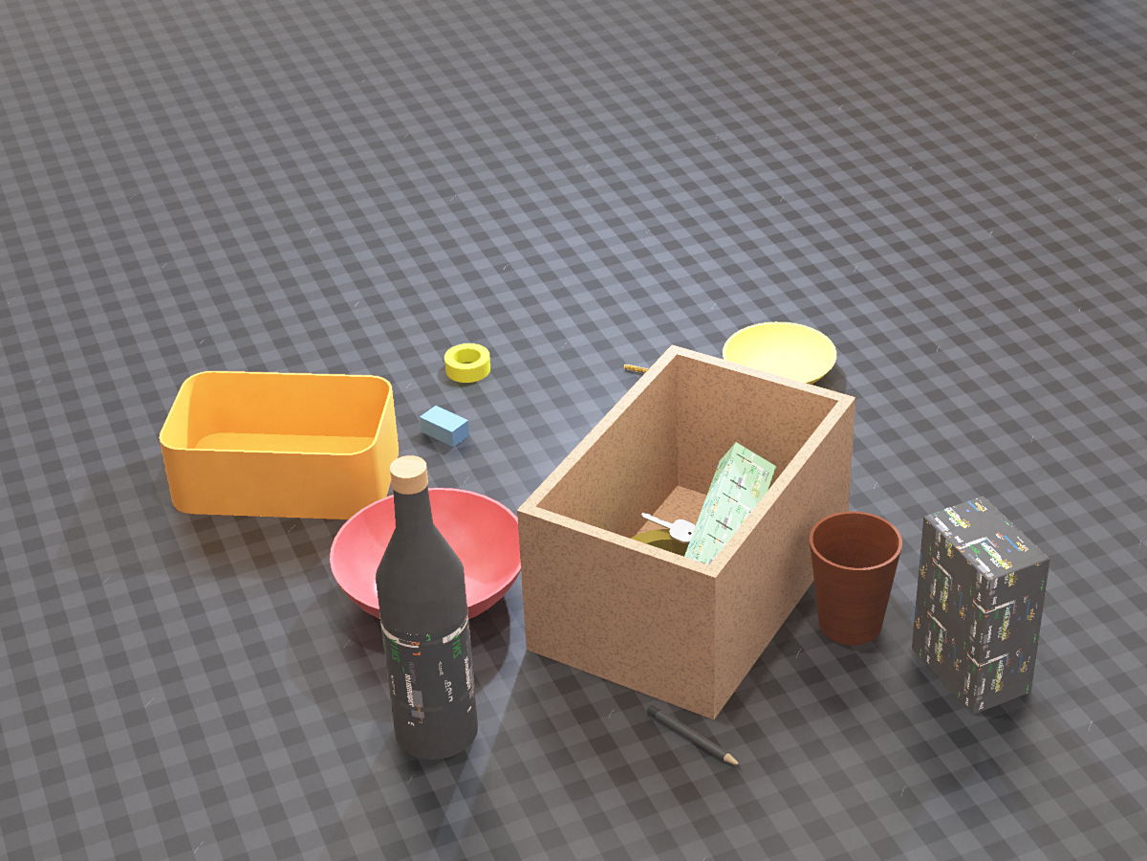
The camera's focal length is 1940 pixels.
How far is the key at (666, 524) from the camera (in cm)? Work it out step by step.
Physical size ≈ 5.3 cm
Endpoints: (641, 513), (691, 535)
Size in the image = √((691 - 641)² + (535 - 513)²) = 55 px
Depth = focal length · physical size / size in the image = 1940 · 5.3 / 55 = 186.9 cm
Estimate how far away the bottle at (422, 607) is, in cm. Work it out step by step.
Physical size ≈ 7.5 cm
Endpoints: (379, 611), (467, 603)
Size in the image = √((467 - 379)² + (611 - 603)²) = 88 px
Depth = focal length · physical size / size in the image = 1940 · 7.5 / 88 = 165.3 cm
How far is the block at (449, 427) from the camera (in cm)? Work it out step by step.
Physical size ≈ 5.5 cm
Endpoints: (421, 415), (467, 436)
Size in the image = √((467 - 421)² + (436 - 415)²) = 51 px
Depth = focal length · physical size / size in the image = 1940 · 5.5 / 51 = 209.2 cm
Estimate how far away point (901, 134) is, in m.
2.659
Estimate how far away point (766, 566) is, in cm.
177.8
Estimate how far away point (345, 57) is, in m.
2.915
